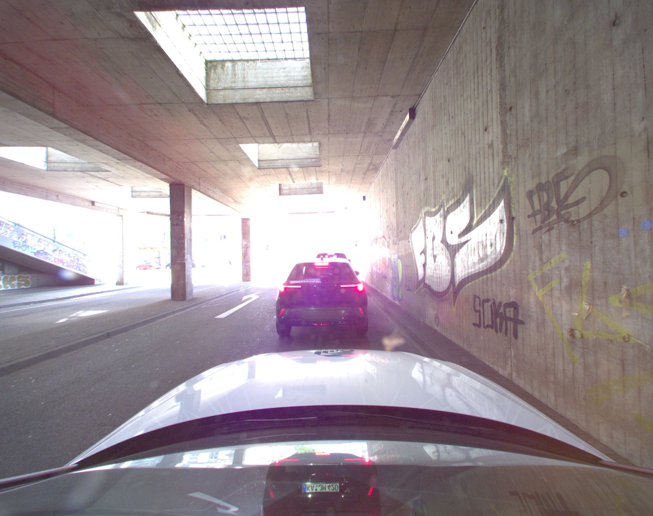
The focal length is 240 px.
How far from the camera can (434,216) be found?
15.5ft

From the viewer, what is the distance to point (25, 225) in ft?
44.7

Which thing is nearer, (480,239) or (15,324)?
(480,239)

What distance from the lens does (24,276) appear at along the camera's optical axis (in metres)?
13.5

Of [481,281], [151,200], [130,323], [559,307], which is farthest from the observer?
[151,200]

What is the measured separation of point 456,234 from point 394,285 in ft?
13.4

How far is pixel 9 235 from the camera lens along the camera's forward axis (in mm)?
11448

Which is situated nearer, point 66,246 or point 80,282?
point 66,246

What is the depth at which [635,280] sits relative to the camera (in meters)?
1.65

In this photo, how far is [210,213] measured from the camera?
17.1 metres

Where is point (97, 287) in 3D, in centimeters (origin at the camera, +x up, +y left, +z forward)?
(-183, 1392, 1456)

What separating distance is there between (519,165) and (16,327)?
34.2 ft

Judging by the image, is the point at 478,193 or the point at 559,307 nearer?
the point at 559,307

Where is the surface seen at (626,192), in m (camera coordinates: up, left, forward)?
(0.44, -2.04, 1.68)

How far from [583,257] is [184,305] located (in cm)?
892

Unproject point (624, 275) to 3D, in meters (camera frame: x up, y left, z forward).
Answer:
(-0.13, -2.04, 1.70)

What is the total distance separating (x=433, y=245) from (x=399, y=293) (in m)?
2.68

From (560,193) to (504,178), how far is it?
0.74m

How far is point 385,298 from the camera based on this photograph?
8453mm

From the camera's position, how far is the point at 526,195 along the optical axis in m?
2.50

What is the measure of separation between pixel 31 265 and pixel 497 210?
2107cm

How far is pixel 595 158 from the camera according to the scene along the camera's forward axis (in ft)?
6.15

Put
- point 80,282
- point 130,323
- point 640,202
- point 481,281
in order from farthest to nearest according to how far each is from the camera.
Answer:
point 80,282, point 130,323, point 481,281, point 640,202
